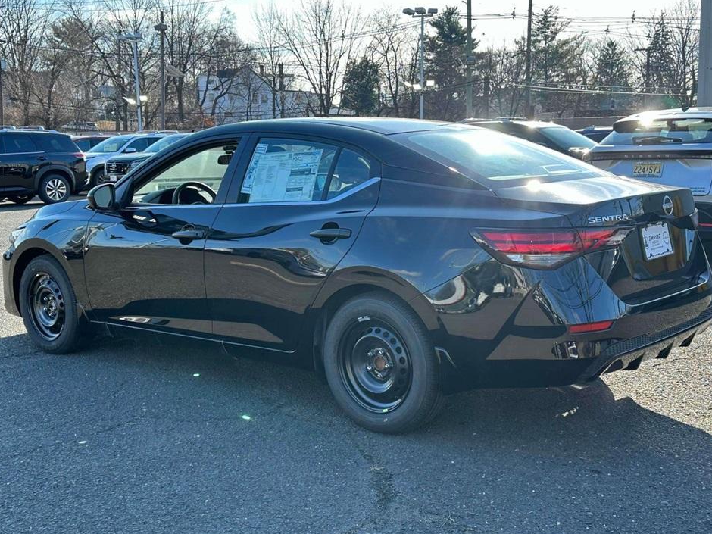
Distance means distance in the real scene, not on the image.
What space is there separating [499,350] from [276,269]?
1292 millimetres

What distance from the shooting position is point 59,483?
3366mm

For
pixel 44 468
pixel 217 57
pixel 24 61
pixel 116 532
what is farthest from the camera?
pixel 217 57

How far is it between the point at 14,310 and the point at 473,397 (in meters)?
3.49

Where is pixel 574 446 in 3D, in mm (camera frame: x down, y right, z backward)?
(862, 1050, -3643)

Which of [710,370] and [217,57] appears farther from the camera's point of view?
[217,57]

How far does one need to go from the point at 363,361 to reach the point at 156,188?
2.02 metres

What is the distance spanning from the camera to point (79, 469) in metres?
3.50

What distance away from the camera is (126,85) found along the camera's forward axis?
66.7 metres

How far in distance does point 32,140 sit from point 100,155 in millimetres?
4782

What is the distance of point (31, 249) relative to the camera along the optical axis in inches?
215

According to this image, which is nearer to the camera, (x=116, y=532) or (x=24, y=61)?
(x=116, y=532)

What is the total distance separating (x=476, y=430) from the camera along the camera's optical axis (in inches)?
152

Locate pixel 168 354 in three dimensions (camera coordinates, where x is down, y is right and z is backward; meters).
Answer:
(0.61, -1.32, -5.36)

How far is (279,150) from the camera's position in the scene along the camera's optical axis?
4318mm

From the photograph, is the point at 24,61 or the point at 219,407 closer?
the point at 219,407

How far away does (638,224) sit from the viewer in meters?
3.55

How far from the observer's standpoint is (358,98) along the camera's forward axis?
6269 cm

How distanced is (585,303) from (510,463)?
82 cm

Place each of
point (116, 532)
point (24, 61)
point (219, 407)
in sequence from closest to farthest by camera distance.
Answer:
point (116, 532) → point (219, 407) → point (24, 61)

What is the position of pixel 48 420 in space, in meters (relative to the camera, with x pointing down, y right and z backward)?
(0.83, -1.67, -4.13)

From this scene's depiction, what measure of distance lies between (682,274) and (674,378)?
40.5 inches

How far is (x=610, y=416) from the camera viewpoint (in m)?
4.01
